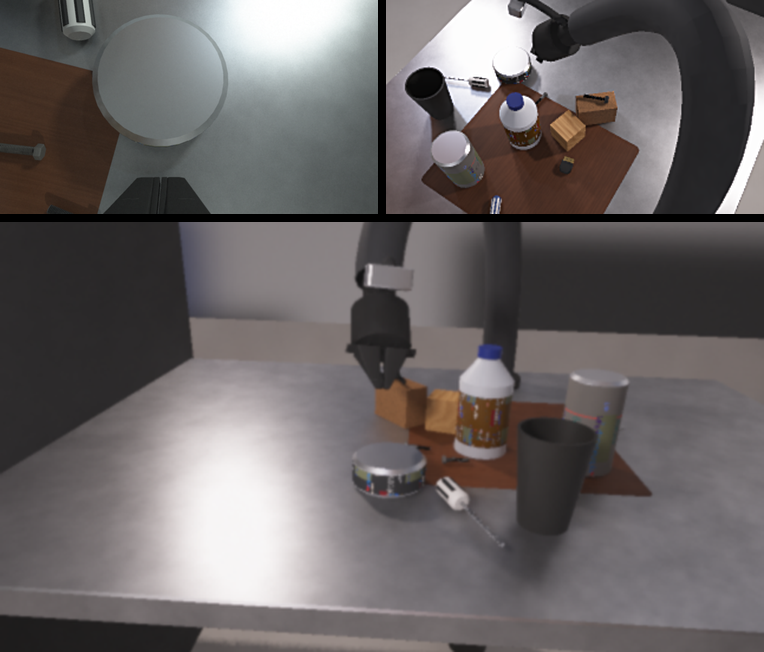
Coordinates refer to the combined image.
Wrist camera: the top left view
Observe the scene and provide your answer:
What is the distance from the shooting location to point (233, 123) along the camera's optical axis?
21.7 centimetres

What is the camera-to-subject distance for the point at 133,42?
0.18 m

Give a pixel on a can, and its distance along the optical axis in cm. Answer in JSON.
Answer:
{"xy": [160, 80], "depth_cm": 18.1}

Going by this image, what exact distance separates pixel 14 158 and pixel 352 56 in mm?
261

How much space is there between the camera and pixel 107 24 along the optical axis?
22.0cm

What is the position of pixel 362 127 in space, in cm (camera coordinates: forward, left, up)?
(22.7, -13.3, -1.6)

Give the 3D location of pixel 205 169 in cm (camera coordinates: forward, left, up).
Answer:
(21.0, -1.2, -4.5)

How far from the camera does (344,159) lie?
0.726 feet

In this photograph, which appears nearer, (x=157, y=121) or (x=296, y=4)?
(x=157, y=121)

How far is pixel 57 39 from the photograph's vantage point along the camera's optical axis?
0.21 meters

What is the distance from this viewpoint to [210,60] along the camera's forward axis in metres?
0.19

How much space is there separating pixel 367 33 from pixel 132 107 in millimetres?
198

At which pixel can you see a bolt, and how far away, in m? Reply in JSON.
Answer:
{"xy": [24, 150], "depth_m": 0.193}

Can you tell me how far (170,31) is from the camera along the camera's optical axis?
18.7cm

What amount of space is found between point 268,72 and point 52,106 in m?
0.16

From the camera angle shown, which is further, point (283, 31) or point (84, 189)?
point (283, 31)

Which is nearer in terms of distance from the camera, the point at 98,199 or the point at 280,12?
the point at 98,199

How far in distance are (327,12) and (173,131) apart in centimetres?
16.4

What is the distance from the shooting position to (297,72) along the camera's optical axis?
0.23 meters
